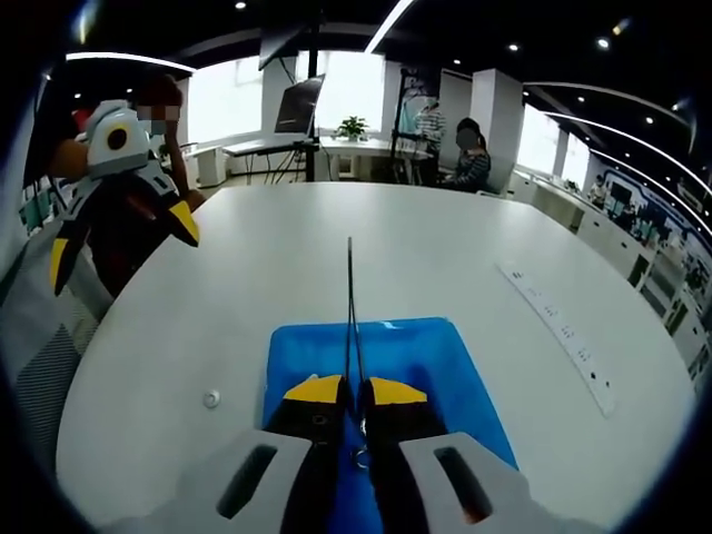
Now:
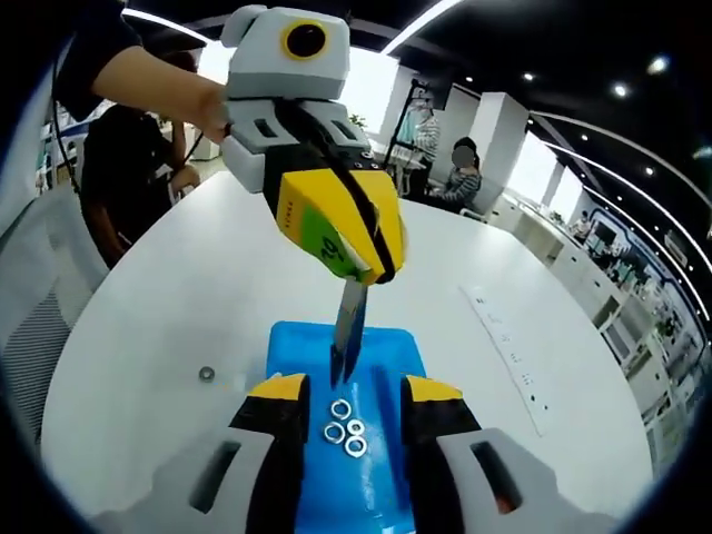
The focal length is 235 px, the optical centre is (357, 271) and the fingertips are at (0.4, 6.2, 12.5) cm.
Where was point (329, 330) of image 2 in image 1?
[343, 329]
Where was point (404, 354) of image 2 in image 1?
[447, 343]
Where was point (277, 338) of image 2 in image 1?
[279, 343]
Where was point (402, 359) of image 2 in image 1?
[446, 350]
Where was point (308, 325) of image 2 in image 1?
[317, 326]
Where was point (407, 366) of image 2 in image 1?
[453, 356]
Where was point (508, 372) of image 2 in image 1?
[563, 348]
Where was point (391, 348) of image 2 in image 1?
[432, 339]
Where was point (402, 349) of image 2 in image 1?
[444, 339]
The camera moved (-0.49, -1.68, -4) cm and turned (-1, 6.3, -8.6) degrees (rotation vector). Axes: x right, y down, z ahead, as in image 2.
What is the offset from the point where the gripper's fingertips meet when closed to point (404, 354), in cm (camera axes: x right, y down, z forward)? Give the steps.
Match in image 1: (447, 343)
Lens distortion: small
Corrected for the turn = (447, 343) rotated by (1, -6.3, 8.6) degrees = (407, 347)
Shift in y = 347 - 354 = -7 px, too small to triangulate
Estimated depth: about 19.9 cm
Right of the camera: about 4.2 cm
Down from the camera: about 7.4 cm
From the fingertips = (right, down, depth) - fingertips = (4.2, 7.4, 19.9) - (0.4, 6.2, 12.5) = (3.8, 1.2, 7.4) cm
Between the fingers? no
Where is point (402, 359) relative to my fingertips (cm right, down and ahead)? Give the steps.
Match in image 1: (446, 350)
Lens distortion: small
Corrected for the turn = (446, 350) rotated by (1, -6.3, 8.6) degrees = (405, 353)
Shift in y = 353 - 359 = -6 px, too small to triangulate
Estimated depth: about 20.0 cm
Right of the camera: about 4.1 cm
Down from the camera: about 8.0 cm
From the fingertips = (right, down, depth) - fingertips = (4.1, 8.0, 20.0) - (0.4, 6.2, 12.5) = (3.7, 1.8, 7.5) cm
Between the fingers? no
